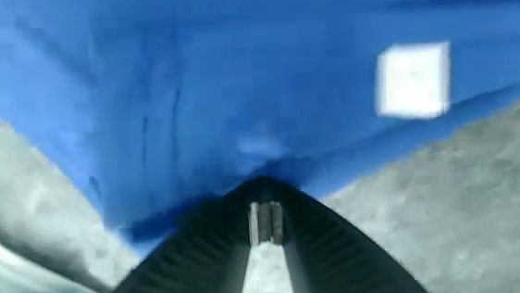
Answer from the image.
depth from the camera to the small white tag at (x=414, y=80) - 120 mm
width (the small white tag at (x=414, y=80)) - 22 mm
